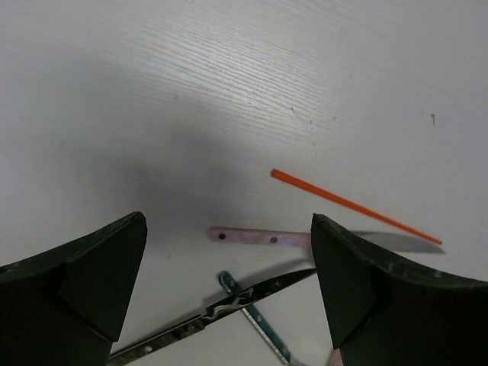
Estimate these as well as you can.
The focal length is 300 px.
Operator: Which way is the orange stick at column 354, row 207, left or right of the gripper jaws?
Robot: Looks like right.
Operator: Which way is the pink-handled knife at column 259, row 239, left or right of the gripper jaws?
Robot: Looks like right.
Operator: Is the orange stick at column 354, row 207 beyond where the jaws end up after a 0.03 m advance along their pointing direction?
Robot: Yes
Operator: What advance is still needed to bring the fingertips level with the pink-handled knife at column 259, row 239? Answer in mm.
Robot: About 51 mm, forward only.
